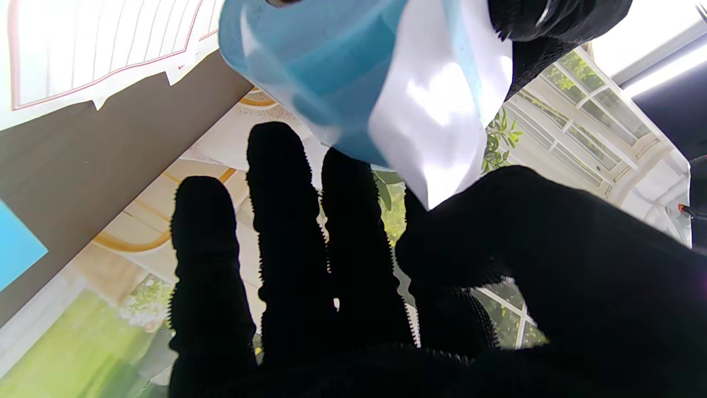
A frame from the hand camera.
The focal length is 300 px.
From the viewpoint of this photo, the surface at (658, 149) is 115 centimetres away.
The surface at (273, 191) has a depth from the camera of 10 centimetres.
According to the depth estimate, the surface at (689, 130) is 312 centimetres from the camera.
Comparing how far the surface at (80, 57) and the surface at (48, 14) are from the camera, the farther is the surface at (80, 57).
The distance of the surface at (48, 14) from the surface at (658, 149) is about 165 centimetres.
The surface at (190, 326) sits 9 centimetres from the camera.
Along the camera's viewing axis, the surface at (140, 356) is 35 centimetres out.
